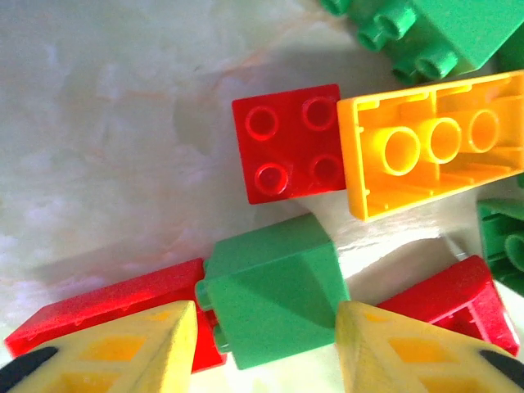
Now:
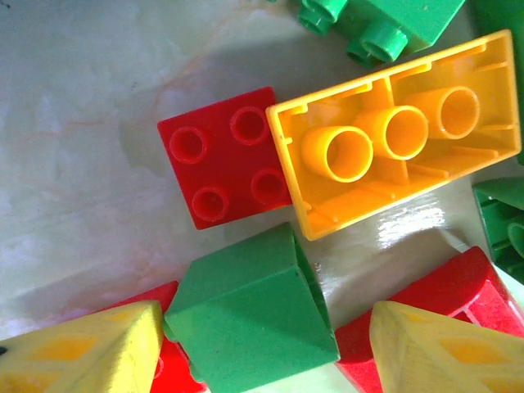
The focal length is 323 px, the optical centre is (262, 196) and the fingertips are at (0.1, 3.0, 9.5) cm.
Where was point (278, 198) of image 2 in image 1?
[331, 183]
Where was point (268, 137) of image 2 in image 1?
[333, 126]
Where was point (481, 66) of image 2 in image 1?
[503, 96]
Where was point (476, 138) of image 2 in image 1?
[490, 156]
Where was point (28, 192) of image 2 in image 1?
[71, 154]
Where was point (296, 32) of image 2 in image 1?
[349, 46]
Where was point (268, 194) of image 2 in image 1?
[323, 178]
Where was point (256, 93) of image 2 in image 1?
[325, 88]
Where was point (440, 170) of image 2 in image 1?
[465, 177]
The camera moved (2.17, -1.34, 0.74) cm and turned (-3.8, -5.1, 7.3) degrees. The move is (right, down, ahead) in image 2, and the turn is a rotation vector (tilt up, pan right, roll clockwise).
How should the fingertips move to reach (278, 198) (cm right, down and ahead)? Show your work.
In image 1: (331, 183)
Lens distortion: small
Corrected for the turn = (331, 183) rotated by (3.8, 5.1, -7.3) degrees = (358, 150)
Shift in x = 358 - 278 = 80 px
Pixels from centre = 358 - 262 = 96 px
Depth = (focal length * move right - pixels from centre * move ahead) / shift = (323 * 2.17 - 96 * 0.74) / 80 = (700.91 - 71.04) / 80 = 629.87 / 80 = 7.9 cm
Right of the camera = (x - centre x) * depth / focal length = (278 - 262) * 7.9 / 323 = 0.4 cm
Down from the camera = (y - centre y) * depth / focal length = (198 - 196) * 7.9 / 323 = 0.0 cm
Offset = (right, down, depth) - fingertips = (0.4, 0.0, 7.9) - (0.1, 3.0, 9.5) = (0.3, -3.0, -1.6) cm
Would the fingertips close on that exact spot? no
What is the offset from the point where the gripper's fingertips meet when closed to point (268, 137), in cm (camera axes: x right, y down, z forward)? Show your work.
In image 1: (333, 126)
Lens distortion: small
Corrected for the turn = (333, 126) rotated by (3.8, 5.1, -7.3) degrees = (354, 91)
Shift in x = 354 - 268 = 86 px
Pixels from centre = 354 - 262 = 92 px
Depth = (focal length * move right - pixels from centre * move ahead) / shift = (323 * 2.17 - 92 * 0.74) / 86 = (700.91 - 68.08) / 86 = 632.83 / 86 = 7.4 cm
Right of the camera = (x - centre x) * depth / focal length = (268 - 262) * 7.4 / 323 = 0.1 cm
Down from the camera = (y - centre y) * depth / focal length = (137 - 196) * 7.4 / 323 = -1.4 cm
Offset = (right, down, depth) - fingertips = (0.1, -1.4, 7.4) - (0.1, 3.0, 9.5) = (0.0, -4.4, -2.1) cm
Would the fingertips close on that exact spot? no
